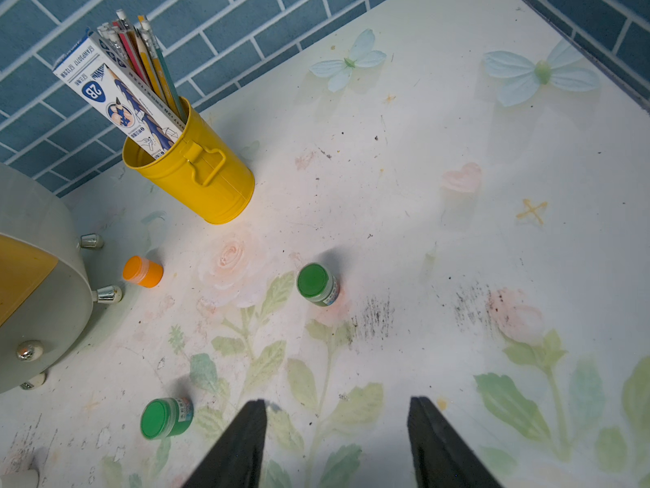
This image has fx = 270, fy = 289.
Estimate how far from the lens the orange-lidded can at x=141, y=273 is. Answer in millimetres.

364 mm.

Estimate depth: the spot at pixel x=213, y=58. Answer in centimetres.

47.7 cm.

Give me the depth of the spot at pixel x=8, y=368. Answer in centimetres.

33.4 cm.

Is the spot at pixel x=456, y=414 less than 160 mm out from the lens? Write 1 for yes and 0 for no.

0

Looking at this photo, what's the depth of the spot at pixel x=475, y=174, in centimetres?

28.0 cm.

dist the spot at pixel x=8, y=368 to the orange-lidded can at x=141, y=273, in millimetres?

179 mm.

